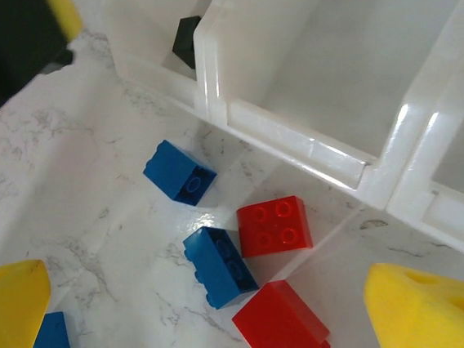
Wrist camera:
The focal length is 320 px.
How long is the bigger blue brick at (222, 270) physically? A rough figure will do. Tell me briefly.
Maybe 2 inches.
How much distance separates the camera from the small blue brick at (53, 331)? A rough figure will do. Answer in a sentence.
The small blue brick at (53, 331) sits about 11 inches away.
